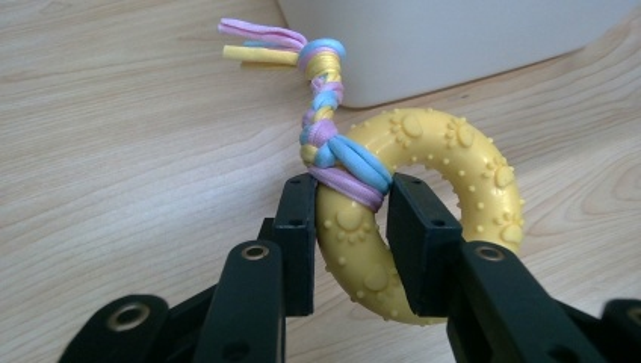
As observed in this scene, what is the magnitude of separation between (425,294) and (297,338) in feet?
0.40

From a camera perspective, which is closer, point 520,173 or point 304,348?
point 304,348

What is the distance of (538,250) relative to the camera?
0.686 ft

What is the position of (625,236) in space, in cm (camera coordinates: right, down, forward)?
(20.4, 3.7, 21.8)

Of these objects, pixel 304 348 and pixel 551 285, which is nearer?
pixel 304 348

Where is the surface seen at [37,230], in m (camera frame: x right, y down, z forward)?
(-0.163, 0.028, 0.187)

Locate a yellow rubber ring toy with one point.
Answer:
(489, 185)

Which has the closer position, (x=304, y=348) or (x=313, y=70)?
(x=313, y=70)

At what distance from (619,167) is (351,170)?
252mm

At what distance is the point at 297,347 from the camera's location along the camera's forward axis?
177 mm

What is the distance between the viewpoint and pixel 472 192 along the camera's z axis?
10.2cm

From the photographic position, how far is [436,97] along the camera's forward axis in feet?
0.80

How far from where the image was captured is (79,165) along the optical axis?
203 millimetres

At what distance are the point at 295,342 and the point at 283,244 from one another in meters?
0.12

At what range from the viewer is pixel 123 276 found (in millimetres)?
183

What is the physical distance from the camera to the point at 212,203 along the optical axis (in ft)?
0.66

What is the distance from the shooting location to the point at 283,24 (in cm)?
25.6
